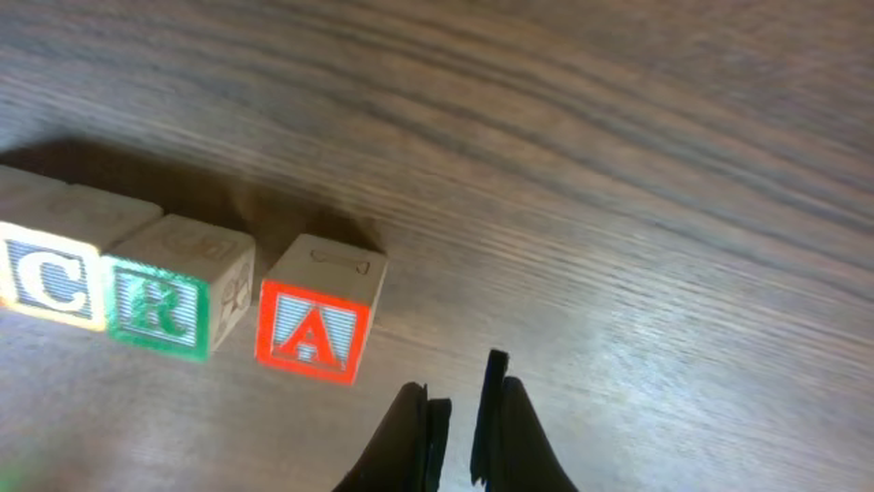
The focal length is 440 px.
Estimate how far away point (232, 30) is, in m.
0.12
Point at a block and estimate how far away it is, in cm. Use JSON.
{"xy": [322, 282], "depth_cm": 12.3}
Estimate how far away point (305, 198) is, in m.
0.14
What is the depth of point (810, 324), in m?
0.15
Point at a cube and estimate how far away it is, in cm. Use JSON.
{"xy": [62, 227], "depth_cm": 12.0}
